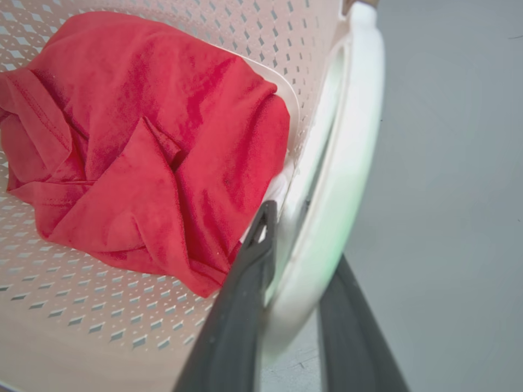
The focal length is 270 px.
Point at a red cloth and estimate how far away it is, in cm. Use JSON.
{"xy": [141, 119], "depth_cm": 19.5}
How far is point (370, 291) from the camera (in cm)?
29.5
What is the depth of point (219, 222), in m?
0.191
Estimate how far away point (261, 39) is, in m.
0.210
